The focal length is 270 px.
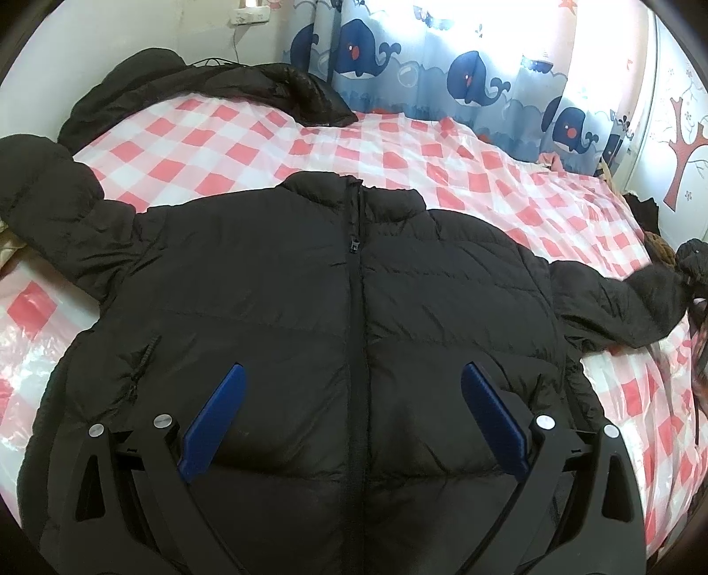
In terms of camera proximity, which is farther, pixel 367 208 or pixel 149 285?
pixel 367 208

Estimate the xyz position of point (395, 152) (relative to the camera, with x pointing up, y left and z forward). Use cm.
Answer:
(36.0, -11.4, 64.0)

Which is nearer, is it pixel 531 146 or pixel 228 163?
pixel 228 163

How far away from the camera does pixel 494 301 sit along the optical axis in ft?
0.884

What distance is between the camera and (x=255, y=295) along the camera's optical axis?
23.9 centimetres

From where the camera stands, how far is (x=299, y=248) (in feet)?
1.072

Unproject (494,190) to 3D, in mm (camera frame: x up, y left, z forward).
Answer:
(263, -375, 613)

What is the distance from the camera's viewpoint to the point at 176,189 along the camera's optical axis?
38.0 cm

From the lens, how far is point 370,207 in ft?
1.433

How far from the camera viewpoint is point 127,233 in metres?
0.229

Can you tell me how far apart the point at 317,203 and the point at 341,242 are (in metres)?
0.092

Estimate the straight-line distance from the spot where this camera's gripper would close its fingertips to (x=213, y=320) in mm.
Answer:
129

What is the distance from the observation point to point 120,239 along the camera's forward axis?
22.0cm

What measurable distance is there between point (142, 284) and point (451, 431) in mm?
292

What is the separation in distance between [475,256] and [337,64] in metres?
0.861

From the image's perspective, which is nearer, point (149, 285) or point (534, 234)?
point (149, 285)

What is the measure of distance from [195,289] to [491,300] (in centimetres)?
30.1

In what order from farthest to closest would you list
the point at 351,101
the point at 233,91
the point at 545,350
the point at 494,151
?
1. the point at 351,101
2. the point at 494,151
3. the point at 233,91
4. the point at 545,350

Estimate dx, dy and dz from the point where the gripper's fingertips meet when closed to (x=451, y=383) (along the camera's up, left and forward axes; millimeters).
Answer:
(-33, -73, 53)

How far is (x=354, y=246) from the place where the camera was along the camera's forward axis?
0.357m

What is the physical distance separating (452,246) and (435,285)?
12.9 cm

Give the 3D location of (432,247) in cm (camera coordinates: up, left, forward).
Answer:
(6.1, -11.4, 37.2)

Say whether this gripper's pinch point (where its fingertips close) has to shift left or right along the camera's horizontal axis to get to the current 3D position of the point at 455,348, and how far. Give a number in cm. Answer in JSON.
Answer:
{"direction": "right", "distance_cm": 8.5}

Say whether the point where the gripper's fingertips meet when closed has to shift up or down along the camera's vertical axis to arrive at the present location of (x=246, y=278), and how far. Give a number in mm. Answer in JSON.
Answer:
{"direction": "up", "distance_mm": 46}

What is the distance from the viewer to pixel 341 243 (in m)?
0.360

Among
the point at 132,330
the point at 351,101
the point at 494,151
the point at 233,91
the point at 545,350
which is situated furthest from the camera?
the point at 351,101

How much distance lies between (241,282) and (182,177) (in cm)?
32.6
